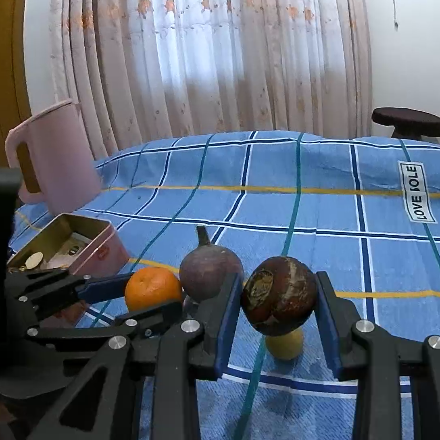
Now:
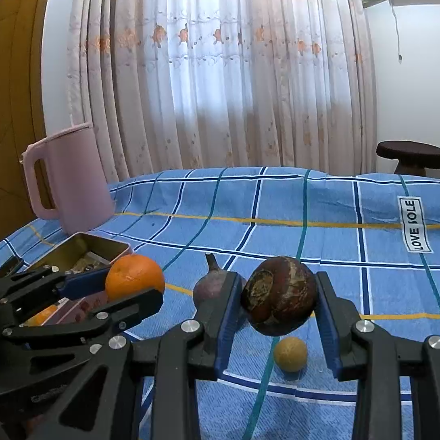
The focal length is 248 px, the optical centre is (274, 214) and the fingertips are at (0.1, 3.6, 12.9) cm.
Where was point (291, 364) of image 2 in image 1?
[286, 352]
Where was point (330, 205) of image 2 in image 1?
[325, 170]
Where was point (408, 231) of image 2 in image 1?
[410, 199]
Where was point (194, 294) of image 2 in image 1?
[182, 272]
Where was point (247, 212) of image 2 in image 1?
[237, 180]
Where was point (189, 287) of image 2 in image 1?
[175, 264]
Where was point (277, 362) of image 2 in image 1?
[270, 350]
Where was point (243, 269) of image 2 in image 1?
[233, 242]
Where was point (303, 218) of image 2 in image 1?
[296, 184]
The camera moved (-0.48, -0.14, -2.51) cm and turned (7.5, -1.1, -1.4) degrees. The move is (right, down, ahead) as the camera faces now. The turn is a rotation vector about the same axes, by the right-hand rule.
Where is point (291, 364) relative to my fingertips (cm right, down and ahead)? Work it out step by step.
In image 1: (286, 352)
Lens distortion: too large to triangulate
Depth ≈ 14.9 cm
Right of the camera ≈ 1.2 cm
Down from the camera ≈ 10.4 cm
From the fingertips = (right, down, depth) - fingertips = (1.2, 10.4, 14.9) - (0.1, 3.6, 12.9) = (1.1, 6.8, 2.0) cm
Between the fingers? no
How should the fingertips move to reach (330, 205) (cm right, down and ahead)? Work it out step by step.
In image 1: (325, 170)
Lens distortion: small
Without the rotation = (325, 170) rotated by (-7.5, 1.1, 1.4) degrees = (330, 204)
Disparity in y = 204 - 205 = -1 px, too small to triangulate
Depth ≈ 34.8 cm
Right of the camera ≈ 8.0 cm
Down from the camera ≈ -1.4 cm
From the fingertips = (right, down, depth) - fingertips = (8.0, -1.4, 34.8) - (0.1, 3.6, 12.9) = (7.9, -5.0, 21.9) cm
Between the fingers? no
